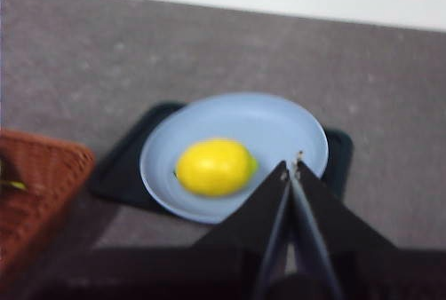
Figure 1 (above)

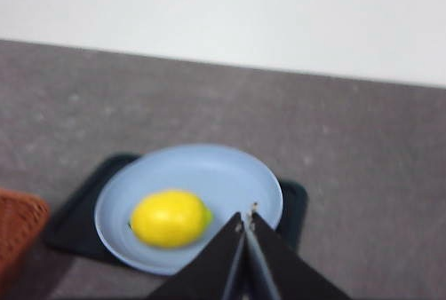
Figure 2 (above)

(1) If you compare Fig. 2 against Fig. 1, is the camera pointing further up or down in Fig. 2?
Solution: Up.
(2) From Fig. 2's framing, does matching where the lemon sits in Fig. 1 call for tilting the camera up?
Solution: No.
